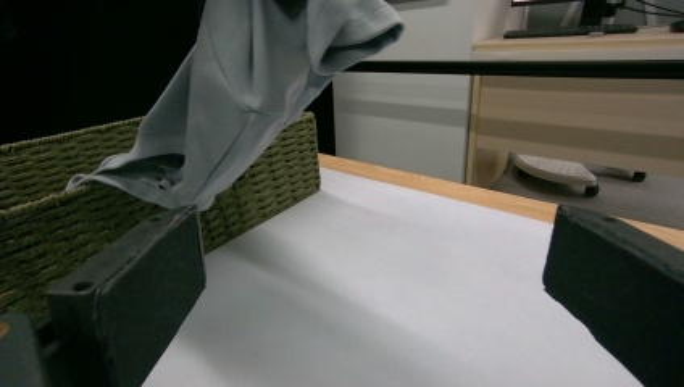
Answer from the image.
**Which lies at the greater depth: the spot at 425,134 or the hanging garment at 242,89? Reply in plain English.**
Of the spot at 425,134 and the hanging garment at 242,89, the one farther from the camera is the spot at 425,134.

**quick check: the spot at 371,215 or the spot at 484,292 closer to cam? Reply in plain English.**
The spot at 371,215 and the spot at 484,292 differ in depth, and the closer of them is the spot at 484,292.

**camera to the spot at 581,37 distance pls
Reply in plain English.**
The image puts the spot at 581,37 at a depth of 1217 mm.

